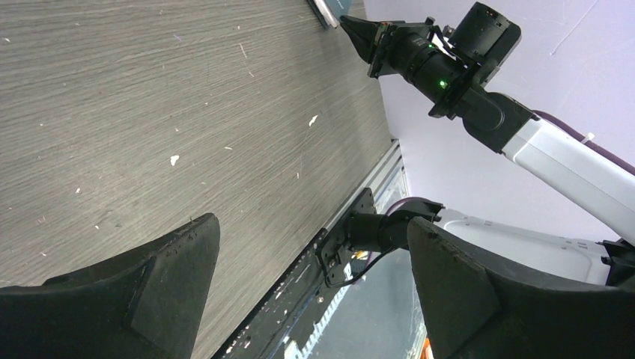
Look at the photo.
Of the point at (579, 123) and the point at (326, 333), the one farther from the camera is the point at (579, 123).
The estimated depth of the point at (90, 134) from the camera is 9.3 inches.
The direct distance between the point at (579, 123) and the point at (437, 307) works out to 26.1 inches.
Measured from the camera, the point at (72, 74) is 8.9 inches away.
The actual distance between the point at (72, 74) and the point at (34, 81) is close to 0.9 inches.
Seen from the camera, the point at (34, 81) lies at a depth of 8.2 inches.
The point at (235, 134) sits 13.9 inches from the camera.
